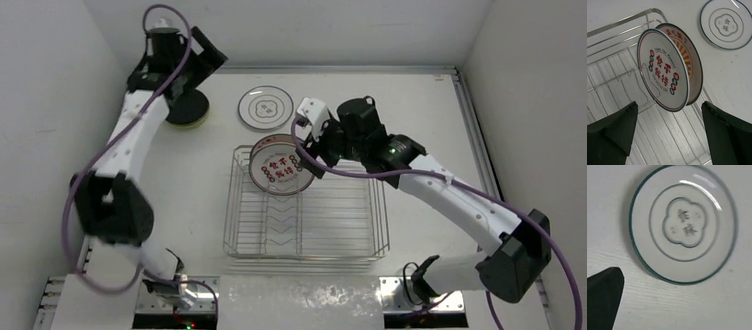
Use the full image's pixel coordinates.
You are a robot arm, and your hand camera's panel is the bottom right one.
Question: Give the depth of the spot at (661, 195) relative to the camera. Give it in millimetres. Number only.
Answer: 407

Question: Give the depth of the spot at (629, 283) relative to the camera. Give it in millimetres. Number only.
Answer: 394

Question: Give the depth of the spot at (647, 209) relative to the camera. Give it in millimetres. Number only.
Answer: 399

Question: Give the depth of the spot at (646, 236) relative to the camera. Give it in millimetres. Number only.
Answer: 400

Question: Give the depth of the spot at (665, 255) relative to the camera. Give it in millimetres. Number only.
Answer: 414

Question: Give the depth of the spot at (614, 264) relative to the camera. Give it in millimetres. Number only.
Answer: 384

